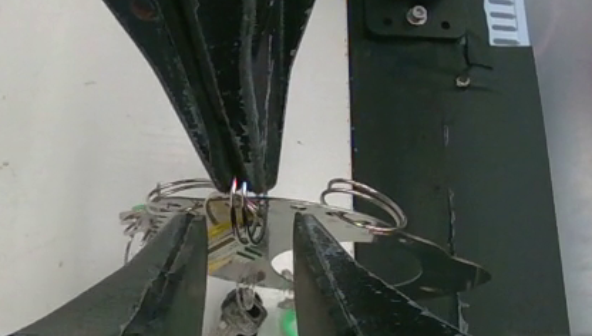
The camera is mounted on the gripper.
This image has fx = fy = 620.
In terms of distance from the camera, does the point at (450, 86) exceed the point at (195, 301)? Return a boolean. True
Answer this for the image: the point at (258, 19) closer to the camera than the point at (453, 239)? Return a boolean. True
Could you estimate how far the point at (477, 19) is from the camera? Around 17.4 inches.
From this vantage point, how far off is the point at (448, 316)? Around 14.8 inches.
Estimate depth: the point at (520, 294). Around 15.2 inches.
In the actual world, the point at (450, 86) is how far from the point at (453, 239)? Around 4.1 inches.
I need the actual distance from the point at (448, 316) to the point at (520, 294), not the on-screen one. Around 1.9 inches.
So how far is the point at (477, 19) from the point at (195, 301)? Around 14.8 inches.
